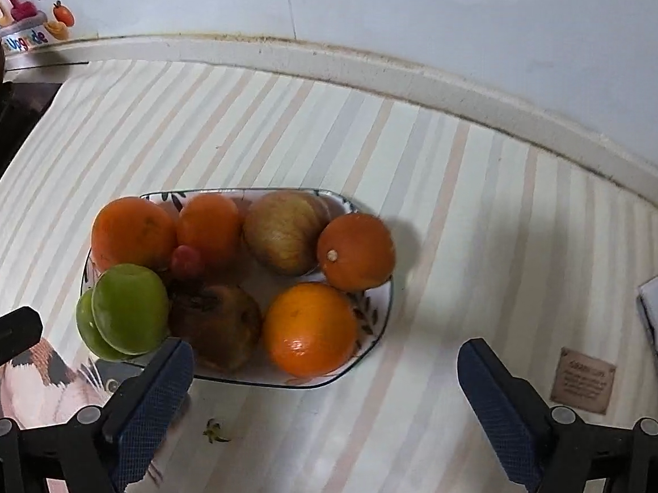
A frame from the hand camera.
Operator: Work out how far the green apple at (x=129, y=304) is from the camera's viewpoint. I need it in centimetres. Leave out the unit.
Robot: 19.1
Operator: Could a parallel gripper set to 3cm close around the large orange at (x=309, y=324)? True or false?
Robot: false
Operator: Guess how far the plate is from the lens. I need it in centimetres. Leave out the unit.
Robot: 25.5
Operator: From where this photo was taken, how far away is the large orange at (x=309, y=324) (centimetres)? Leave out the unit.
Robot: 21.4
